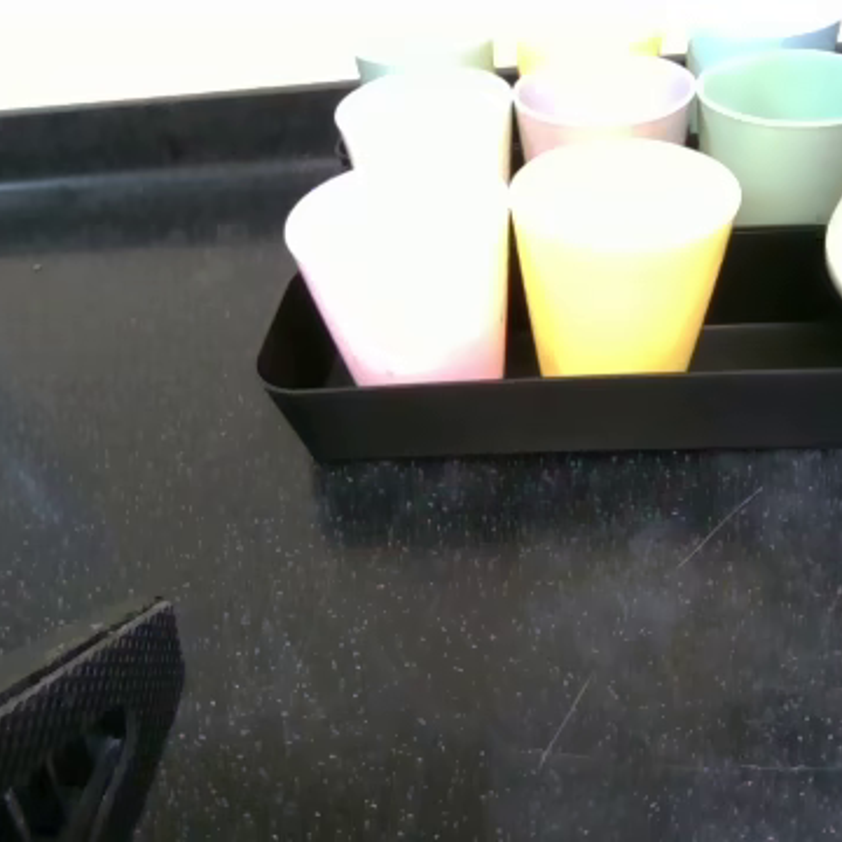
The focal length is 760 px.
[request] From the camera's view, which side of the pale pink cup seen at (x=396, y=281) should you push, left or right, to slide it away from the mint-green cup seen at (x=798, y=129)?
[reply] right
[request] Sorting the mint-green cup seen at (x=798, y=129) and the yellow plastic cup seen at (x=623, y=258) by pixel x in ascending order, which comes first, the mint-green cup seen at (x=798, y=129) or the yellow plastic cup seen at (x=623, y=258)?
[reply] the yellow plastic cup
[request] With the gripper at the image centre, which of its sides is less likely to bump the black rectangular tray seen at (x=635, y=417), right or left?
[reply] left
